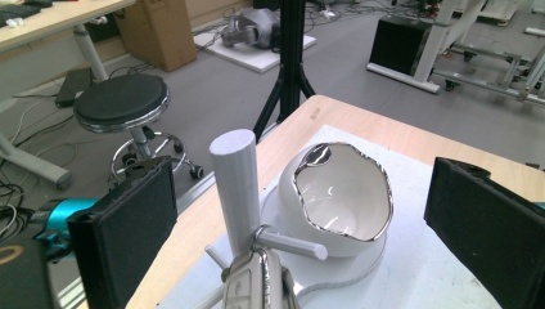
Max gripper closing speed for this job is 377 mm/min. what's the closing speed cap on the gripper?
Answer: 377 mm/min
Give an estimate of the distance between the surface at (192, 182) and the white stand at (234, 187). In mm, please. Roughly is fine. Number only.
Answer: 1200
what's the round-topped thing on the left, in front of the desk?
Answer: a black stool
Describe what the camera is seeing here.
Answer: Two black gripper fingers frame a table with a white, silver-rimmed cup-like object and a grey post, with a stool, a cardboard box and lab equipment on the grey floor behind.
Camera distance of the surface at (220, 44)? In mm, please. Roughly is fine. Number only.
Answer: 2272
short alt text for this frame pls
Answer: Wrist camera view of a lab workbench
The white stand at (234, 187) — depth? In mm, please. Roughly is fine. Number only.
Answer: 122
